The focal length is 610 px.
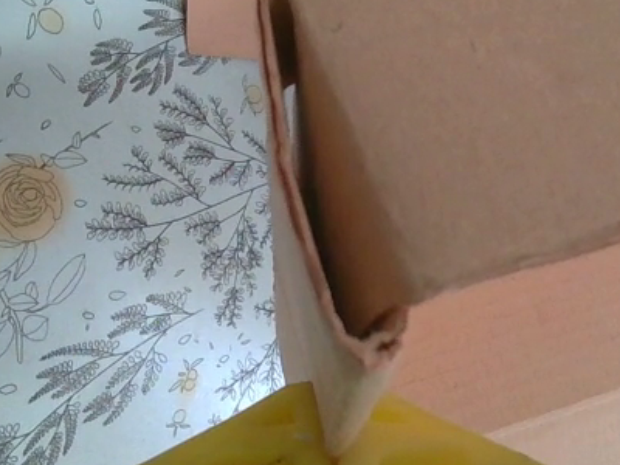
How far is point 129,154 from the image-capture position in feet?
0.771

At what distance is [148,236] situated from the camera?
24.0 centimetres

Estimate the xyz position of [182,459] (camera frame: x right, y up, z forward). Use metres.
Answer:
(-0.015, -0.026, 0.072)

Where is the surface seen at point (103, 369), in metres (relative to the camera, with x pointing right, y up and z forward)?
(-0.075, -0.050, 0.225)

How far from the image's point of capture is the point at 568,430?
0.148 metres

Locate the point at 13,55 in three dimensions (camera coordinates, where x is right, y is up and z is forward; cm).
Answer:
(-10.0, 6.0, 20.2)

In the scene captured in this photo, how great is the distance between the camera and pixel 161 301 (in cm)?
24.5

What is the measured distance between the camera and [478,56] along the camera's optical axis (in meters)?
0.059

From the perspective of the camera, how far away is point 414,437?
0.244ft

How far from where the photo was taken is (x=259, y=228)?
28.6cm

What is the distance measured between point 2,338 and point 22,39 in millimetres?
100

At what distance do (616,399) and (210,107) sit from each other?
0.632 ft

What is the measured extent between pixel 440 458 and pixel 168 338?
19.0 cm

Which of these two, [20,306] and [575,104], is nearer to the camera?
[575,104]

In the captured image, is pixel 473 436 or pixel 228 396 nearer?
pixel 473 436

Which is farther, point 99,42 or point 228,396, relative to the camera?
point 228,396

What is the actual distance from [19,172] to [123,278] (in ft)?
0.177

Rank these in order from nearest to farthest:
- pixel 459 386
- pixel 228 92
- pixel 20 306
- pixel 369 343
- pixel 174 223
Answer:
1. pixel 369 343
2. pixel 459 386
3. pixel 20 306
4. pixel 174 223
5. pixel 228 92

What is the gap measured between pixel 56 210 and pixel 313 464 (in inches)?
6.76

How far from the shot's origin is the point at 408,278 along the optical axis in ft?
0.166

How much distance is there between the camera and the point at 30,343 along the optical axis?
0.674 feet

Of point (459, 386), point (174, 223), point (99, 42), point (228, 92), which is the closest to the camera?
point (459, 386)
